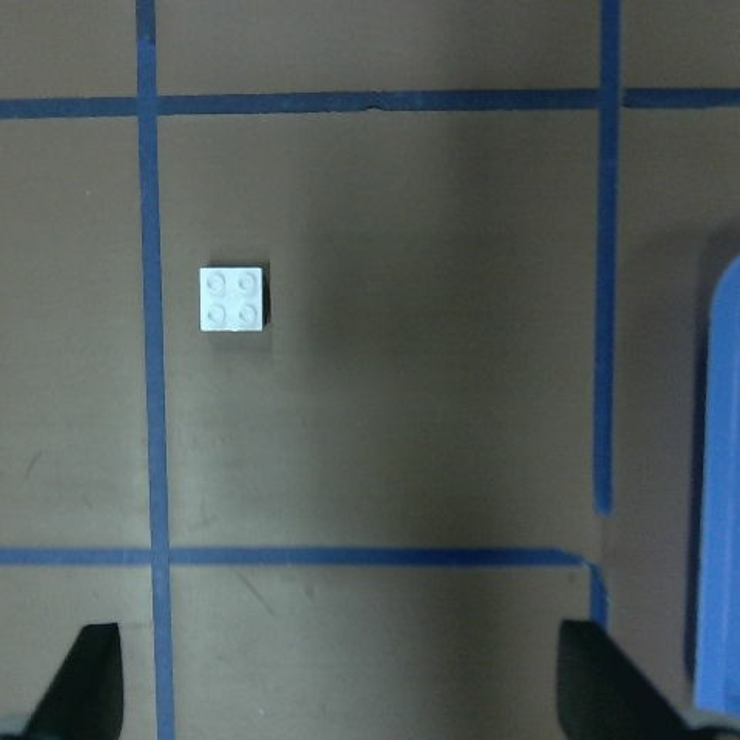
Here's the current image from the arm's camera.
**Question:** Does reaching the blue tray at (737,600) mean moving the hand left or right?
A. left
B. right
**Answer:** B

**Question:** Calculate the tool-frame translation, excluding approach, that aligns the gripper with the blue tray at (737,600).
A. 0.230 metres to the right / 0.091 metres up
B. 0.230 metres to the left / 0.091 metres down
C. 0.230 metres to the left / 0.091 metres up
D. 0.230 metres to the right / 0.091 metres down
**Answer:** D

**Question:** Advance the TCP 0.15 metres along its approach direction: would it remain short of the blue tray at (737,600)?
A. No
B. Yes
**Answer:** B

